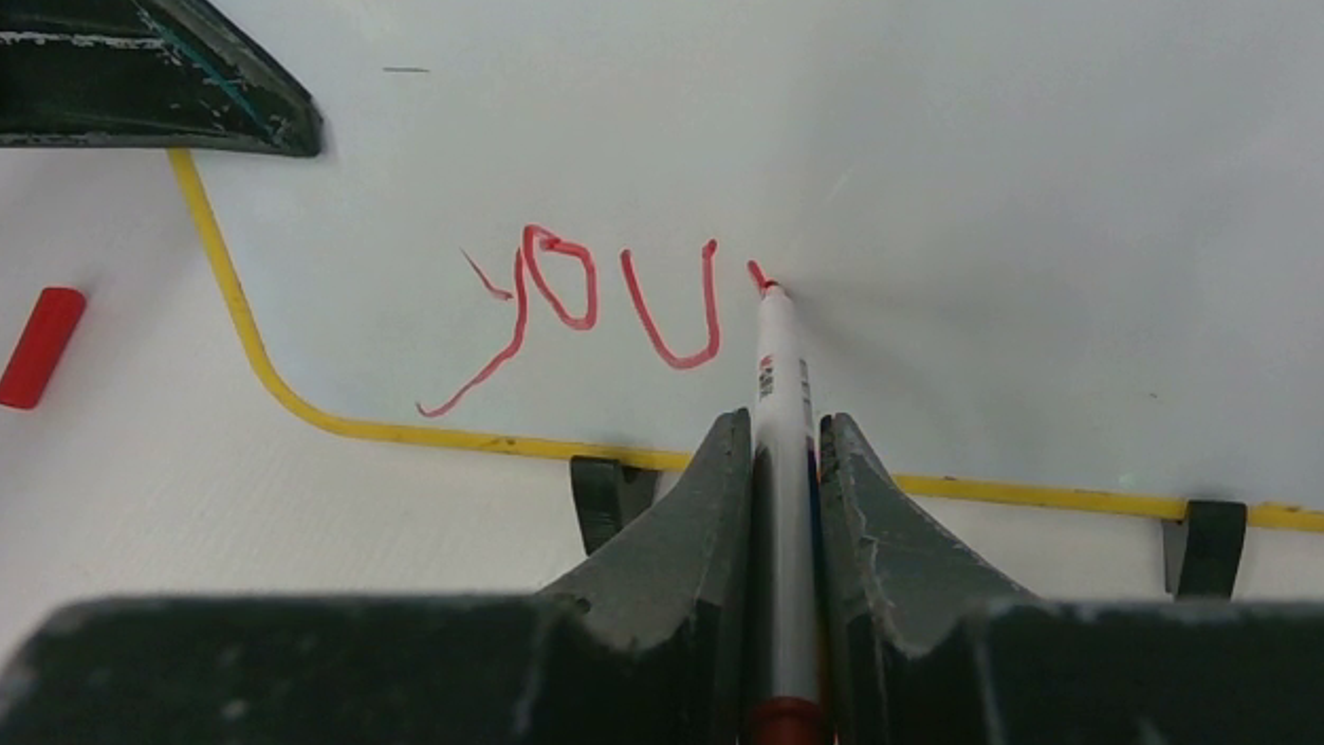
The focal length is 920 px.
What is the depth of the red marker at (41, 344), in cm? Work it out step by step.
True size ≈ 4.4 cm
Endpoints: (12, 407), (68, 288)
Apparent size = sqrt((68 - 12)^2 + (407 - 288)^2) = 132 px
Distance = focal length * true size / apparent size = 920 * 4.4 / 132 = 30.7 cm
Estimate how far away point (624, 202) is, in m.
0.218
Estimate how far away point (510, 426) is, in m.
0.258
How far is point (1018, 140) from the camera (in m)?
0.194
